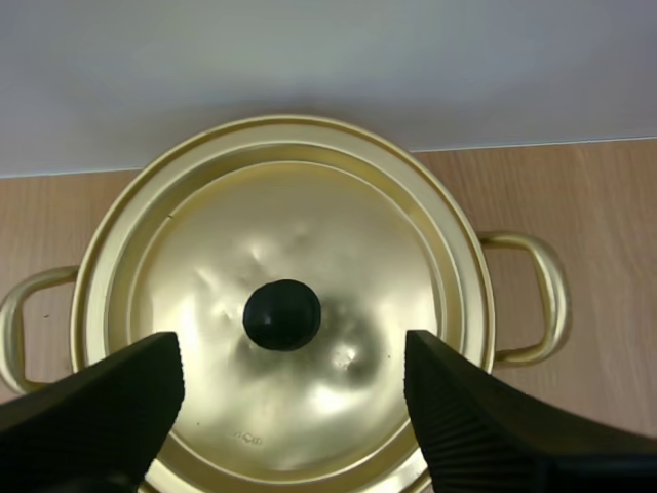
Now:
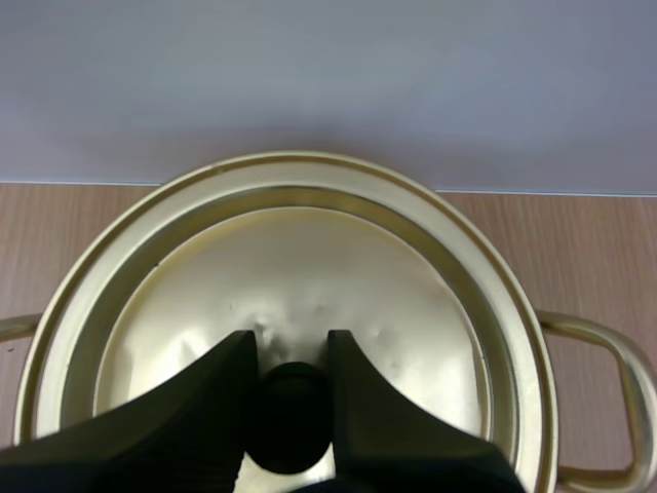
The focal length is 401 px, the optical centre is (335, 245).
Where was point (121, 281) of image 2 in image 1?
[135, 236]
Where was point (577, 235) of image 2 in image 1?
[524, 180]
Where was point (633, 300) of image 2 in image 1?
[576, 232]
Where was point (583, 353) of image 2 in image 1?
[535, 281]
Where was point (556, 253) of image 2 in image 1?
[507, 197]
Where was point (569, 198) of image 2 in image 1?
[515, 149]
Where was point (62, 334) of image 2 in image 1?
[92, 279]
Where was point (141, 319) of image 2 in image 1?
[153, 266]
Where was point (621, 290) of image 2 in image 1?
[565, 224]
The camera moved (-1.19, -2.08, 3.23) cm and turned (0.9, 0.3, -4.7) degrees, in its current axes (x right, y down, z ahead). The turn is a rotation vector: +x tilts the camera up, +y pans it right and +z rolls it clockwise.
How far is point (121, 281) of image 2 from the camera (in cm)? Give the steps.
Match in image 1: (135, 236)
Lens distortion: small
Corrected for the turn = (135, 236) rotated by (-0.9, -0.3, 4.7) degrees = (134, 226)
Shift in y = 226 - 281 = -55 px
Pixels from centre = 226 - 245 = -19 px
Depth = (focal length × move down - pixels from centre × move ahead) / shift = (401 × (-2.08) - (-19) × 3.23) / (-55) = (-834.08 - (-61.37)) / (-55) = -772.71 / (-55) = 14.0 cm
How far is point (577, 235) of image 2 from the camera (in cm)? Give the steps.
Match in image 1: (524, 180)
Lens distortion: small
Corrected for the turn = (524, 180) rotated by (-0.9, -0.3, 4.7) degrees = (525, 202)
Shift in x = 525 - 577 = -52 px
Pixels from centre = 525 - 335 = 190 px
Depth = (focal length × move right - pixels from centre × move ahead) / shift = (401 × (-1.19) - 190 × 3.23) / (-52) = (-477.19 - 613.7) / (-52) = -1090.89 / (-52) = 21.0 cm
